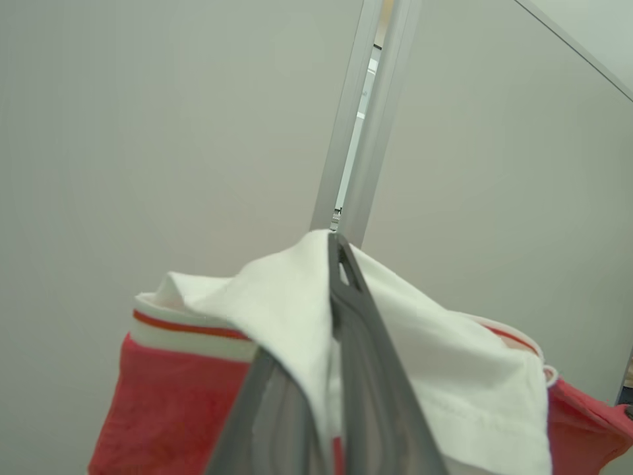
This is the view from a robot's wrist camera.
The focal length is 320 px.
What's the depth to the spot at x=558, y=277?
679 mm.
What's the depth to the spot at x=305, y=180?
410 mm.
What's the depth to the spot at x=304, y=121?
400 mm.
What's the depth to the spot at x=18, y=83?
279 mm.
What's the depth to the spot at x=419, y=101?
476 mm.
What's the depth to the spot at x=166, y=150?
341 mm.
